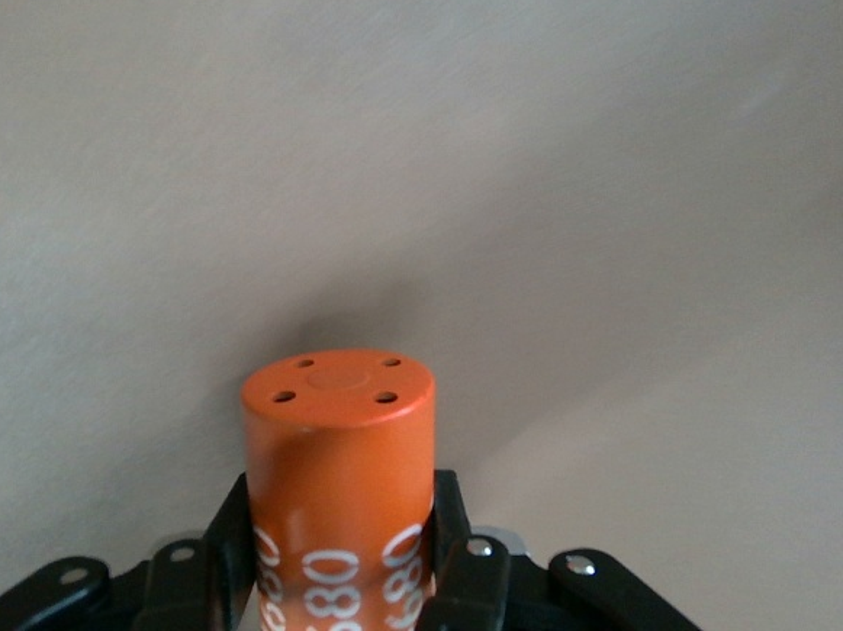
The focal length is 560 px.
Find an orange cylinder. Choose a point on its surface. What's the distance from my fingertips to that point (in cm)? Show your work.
Where the fingertips would meet: pixel (348, 501), depth ≈ 16.4 cm
Orange cylinder: pixel (338, 421), depth ≈ 11.3 cm
Ahead = object depth - fingertip depth = 11.3 - 16.4 = -5.1 cm
Right of the fingertips ≈ 0.1 cm
Down from the fingertips ≈ -3.6 cm
Straight-line distance = √(ahead² + right² + down²) = √((-5.1)² + 0.1² + (-3.6)²) = 6.2 cm
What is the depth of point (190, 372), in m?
0.159
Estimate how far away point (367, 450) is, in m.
0.114
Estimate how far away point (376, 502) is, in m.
0.118
